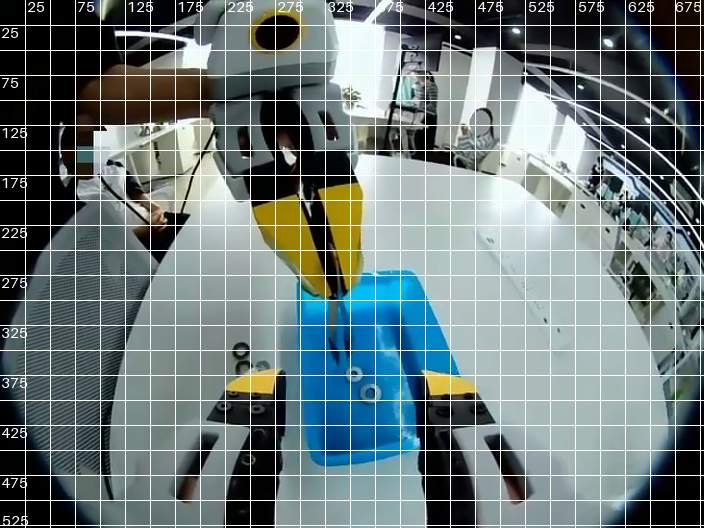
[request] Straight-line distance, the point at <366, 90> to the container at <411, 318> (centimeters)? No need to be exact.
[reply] 392
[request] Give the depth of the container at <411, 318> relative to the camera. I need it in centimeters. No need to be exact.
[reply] 23
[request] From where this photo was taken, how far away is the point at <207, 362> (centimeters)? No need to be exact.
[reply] 19
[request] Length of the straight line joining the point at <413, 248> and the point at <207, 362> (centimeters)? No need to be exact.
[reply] 32
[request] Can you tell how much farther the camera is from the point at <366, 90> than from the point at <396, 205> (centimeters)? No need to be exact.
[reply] 242
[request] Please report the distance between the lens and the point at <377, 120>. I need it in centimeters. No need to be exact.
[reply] 182
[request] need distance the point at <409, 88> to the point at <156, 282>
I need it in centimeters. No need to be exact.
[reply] 195
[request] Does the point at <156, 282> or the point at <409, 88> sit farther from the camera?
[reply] point at <409, 88>
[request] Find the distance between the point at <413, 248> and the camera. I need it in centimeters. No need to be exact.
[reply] 36
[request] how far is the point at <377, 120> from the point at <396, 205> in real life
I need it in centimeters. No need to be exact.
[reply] 184
